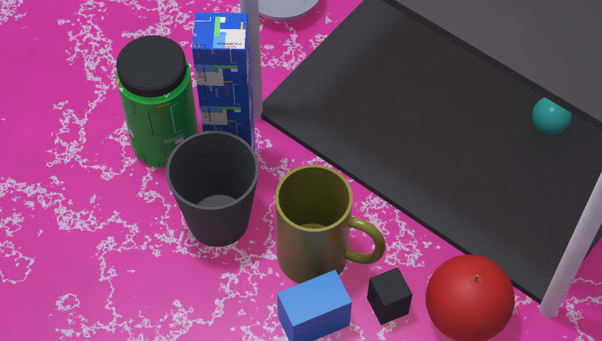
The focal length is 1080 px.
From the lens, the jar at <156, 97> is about 100 cm away.
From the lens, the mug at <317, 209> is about 104 cm away.
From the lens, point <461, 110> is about 113 cm away.
